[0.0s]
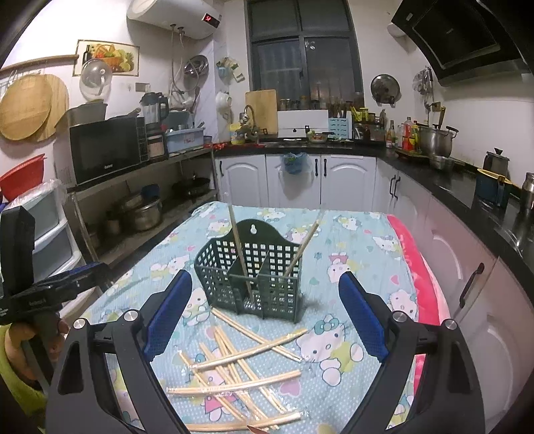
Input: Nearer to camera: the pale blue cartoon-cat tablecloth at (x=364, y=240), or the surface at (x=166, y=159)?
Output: pale blue cartoon-cat tablecloth at (x=364, y=240)
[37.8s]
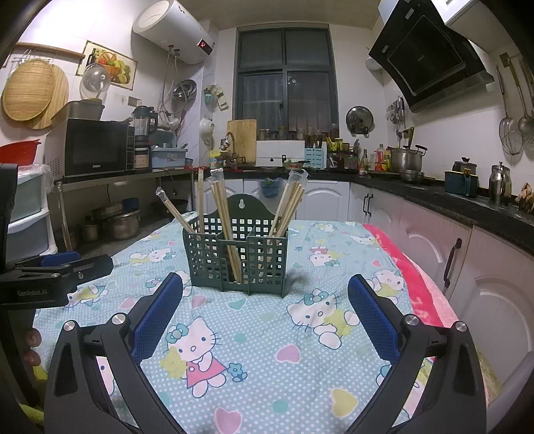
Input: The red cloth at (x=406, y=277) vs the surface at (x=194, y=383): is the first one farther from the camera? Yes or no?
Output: Yes
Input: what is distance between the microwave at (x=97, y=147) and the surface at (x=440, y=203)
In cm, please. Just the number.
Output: 130
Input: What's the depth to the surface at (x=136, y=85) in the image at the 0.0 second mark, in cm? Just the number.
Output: 105
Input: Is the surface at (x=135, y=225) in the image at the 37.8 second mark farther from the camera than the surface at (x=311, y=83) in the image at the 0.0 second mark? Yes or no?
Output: No
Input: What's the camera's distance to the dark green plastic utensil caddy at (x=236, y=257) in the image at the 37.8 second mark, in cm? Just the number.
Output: 33
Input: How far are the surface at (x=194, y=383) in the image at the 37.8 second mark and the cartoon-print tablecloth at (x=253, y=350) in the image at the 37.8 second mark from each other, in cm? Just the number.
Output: 8
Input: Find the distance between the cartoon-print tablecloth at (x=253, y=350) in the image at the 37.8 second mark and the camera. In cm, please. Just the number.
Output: 21
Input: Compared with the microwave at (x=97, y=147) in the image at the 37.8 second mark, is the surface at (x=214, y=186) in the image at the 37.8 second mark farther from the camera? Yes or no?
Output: No
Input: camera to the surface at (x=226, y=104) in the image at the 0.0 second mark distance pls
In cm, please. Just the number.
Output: 171
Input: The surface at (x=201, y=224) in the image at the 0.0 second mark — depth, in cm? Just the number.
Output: 72
